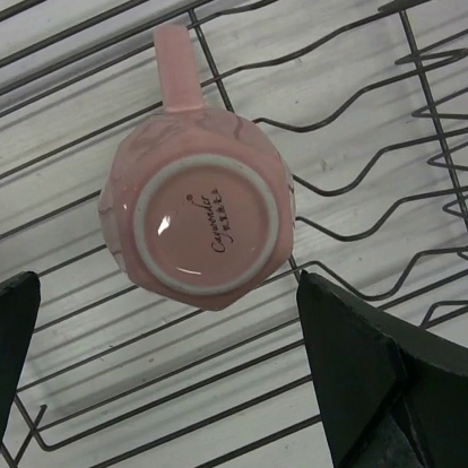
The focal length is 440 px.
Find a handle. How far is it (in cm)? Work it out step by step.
Position in the image: (175, 60)
Edges: (159, 70), (196, 65)
Size in pixels = √((196 - 159)² + (70 - 65)²) = 37 px
True size ≈ 1.5 cm
Depth = focal length · true size / size in pixels = 440 · 1.5 / 37 = 17.8 cm
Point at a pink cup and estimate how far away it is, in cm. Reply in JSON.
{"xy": [198, 200], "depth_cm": 14.7}
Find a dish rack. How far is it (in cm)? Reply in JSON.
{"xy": [393, 94], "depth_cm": 27.6}
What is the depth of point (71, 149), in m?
0.272
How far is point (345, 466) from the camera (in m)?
0.107
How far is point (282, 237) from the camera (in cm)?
15.2
